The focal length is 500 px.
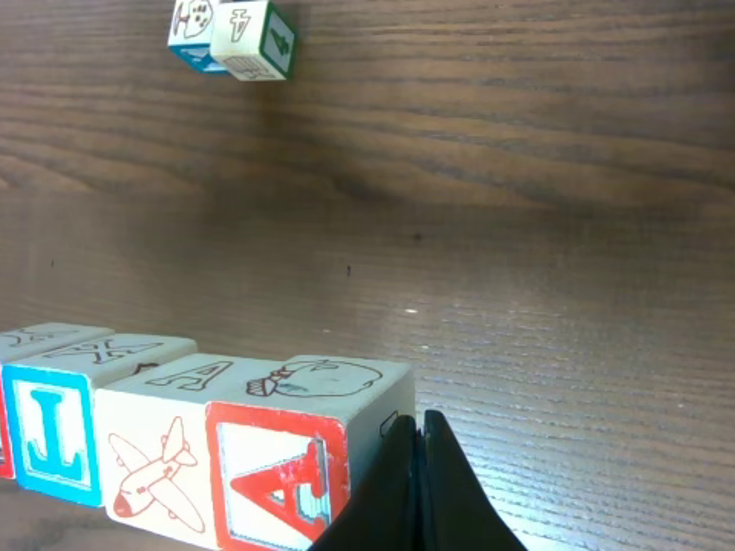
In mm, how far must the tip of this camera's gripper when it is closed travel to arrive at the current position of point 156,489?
48

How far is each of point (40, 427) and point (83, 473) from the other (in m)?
0.015

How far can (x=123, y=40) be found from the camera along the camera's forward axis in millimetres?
323

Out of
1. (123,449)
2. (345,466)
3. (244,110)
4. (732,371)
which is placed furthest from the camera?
(244,110)

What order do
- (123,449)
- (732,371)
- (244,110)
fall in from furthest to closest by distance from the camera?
1. (244,110)
2. (732,371)
3. (123,449)

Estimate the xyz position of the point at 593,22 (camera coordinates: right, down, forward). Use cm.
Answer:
(10.2, -11.5, 21.5)

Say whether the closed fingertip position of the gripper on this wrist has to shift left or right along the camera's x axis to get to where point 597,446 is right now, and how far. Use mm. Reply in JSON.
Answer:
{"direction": "right", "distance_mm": 86}

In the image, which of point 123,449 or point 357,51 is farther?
point 357,51

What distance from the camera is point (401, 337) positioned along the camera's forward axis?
9.08 inches

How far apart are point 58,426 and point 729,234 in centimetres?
22.7

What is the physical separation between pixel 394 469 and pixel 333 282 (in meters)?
0.179

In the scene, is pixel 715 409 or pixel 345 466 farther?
pixel 715 409

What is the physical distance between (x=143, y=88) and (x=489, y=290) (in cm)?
24.4

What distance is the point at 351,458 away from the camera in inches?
3.18

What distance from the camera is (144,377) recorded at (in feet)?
0.360

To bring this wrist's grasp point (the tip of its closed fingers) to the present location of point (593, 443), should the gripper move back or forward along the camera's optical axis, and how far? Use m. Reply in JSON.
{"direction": "forward", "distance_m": 0.100}

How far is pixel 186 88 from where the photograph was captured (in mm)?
299

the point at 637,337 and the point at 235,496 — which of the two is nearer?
the point at 235,496

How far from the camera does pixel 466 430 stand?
21.4 cm

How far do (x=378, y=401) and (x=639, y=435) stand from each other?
151 mm

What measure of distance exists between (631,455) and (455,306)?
9.3 centimetres

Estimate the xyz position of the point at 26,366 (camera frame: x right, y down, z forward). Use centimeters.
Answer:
(-7.3, 2.0, 11.2)

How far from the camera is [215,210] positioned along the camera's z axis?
0.279 metres

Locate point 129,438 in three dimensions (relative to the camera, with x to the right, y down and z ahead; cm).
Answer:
(-4.6, 3.2, 10.1)

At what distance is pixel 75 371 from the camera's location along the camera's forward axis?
10.7 cm

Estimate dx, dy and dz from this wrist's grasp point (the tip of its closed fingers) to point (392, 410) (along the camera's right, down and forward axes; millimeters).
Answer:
(-2, -9, -1)

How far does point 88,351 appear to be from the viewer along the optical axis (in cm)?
12.3
